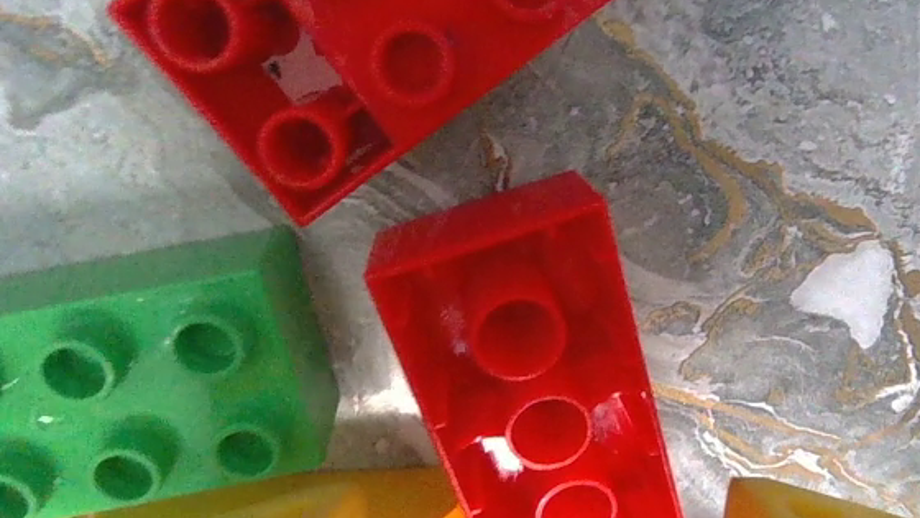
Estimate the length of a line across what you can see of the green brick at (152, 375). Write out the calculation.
Physical size: about 3.4 cm
Endpoints: (129, 257), (175, 494)
Size in pixels = sqrt((175 - 129)^2 + (494 - 257)^2) = 241 px
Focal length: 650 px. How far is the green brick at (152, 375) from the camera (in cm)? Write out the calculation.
Depth = focal length * physical size / size in pixels = 650 * 3.4 / 241 = 9.2 cm
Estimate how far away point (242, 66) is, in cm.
7.5
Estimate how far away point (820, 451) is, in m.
0.13
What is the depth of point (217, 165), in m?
0.09
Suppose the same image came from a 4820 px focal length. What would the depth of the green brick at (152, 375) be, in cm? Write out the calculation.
Depth = focal length * physical size / size in pixels = 4820 * 3.4 / 241 = 68.0 cm
